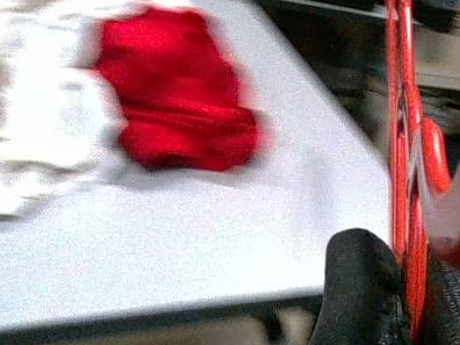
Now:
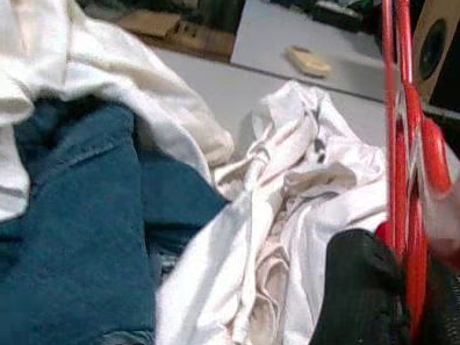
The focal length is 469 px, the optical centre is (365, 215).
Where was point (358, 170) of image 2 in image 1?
out of view
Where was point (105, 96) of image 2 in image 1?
out of view
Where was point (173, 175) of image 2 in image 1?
out of view
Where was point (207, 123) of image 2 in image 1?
out of view
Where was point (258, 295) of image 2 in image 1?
out of view
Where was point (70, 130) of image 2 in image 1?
out of view
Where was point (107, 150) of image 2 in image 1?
out of view
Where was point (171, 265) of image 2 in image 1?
out of view
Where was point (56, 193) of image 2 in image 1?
out of view
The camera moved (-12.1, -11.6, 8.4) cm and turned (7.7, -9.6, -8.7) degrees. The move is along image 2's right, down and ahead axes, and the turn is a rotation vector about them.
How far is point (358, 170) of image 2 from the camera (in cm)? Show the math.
Match in image 1: out of view, so can't triangulate
Depth by eye ~ 31.6 cm
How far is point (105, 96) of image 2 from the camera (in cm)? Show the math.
Match in image 1: out of view, so can't triangulate
Depth by eye ~ 32.1 cm
